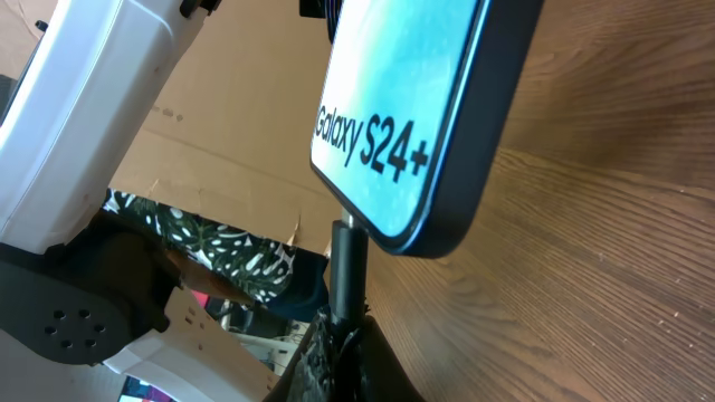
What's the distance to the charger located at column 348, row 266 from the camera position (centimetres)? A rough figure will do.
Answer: 8
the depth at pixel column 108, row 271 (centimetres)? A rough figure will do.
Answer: 24
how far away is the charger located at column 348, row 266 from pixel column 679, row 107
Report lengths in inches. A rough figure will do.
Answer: 13
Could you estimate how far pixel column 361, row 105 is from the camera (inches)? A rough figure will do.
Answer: 3
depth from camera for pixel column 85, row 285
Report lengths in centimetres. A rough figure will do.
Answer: 23
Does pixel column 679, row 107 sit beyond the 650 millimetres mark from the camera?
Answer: No
